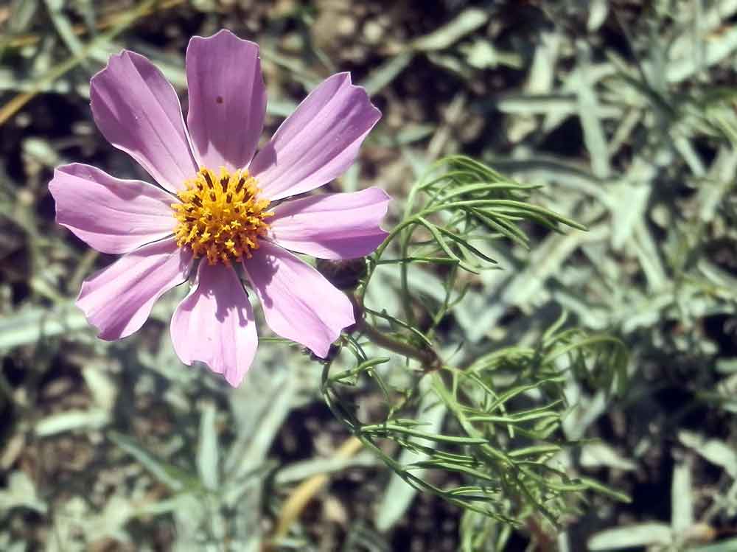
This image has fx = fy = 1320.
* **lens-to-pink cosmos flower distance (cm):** 26.3
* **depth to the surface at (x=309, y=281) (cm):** 25.4
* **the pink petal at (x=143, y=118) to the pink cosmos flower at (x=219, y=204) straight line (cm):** 2.3
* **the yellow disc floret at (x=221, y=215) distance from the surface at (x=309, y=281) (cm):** 2.3
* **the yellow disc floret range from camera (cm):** 26.1
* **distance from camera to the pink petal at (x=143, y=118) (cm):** 26.1
